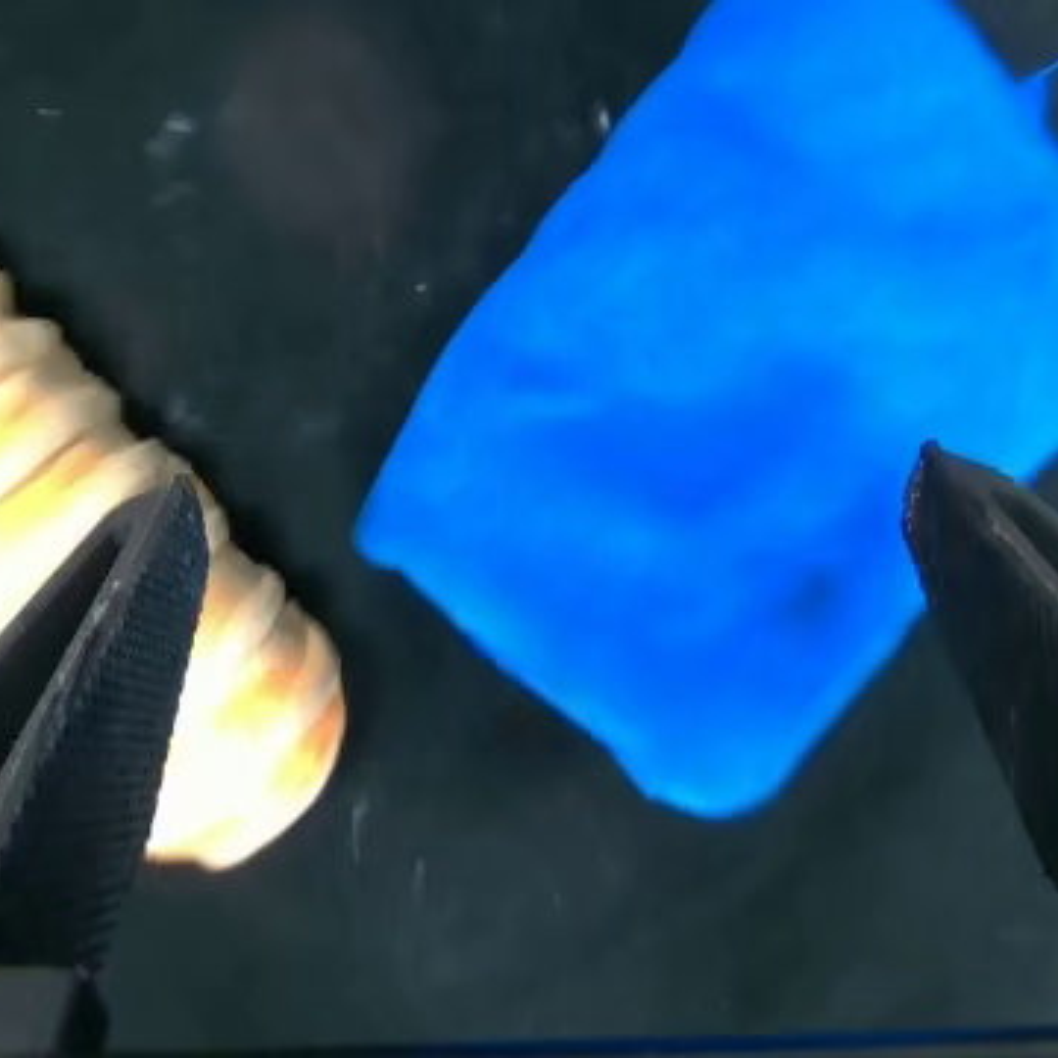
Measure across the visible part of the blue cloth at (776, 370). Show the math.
True size ≈ 15.1 cm
Opposite edges: (517, 678), (1019, 82)
Apparent size = √((1019 - 517)² + (678 - 82)²) = 779 px
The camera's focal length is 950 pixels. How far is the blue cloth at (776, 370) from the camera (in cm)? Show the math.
Distance = focal length × true size / apparent size = 950 × 15.1 / 779 = 18.4 cm
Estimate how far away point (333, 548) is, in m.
0.208
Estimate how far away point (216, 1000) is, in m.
0.227
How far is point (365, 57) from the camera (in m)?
0.184
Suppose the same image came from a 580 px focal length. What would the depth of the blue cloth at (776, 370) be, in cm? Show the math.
Distance = focal length × true size / apparent size = 580 × 15.1 / 779 = 11.2 cm
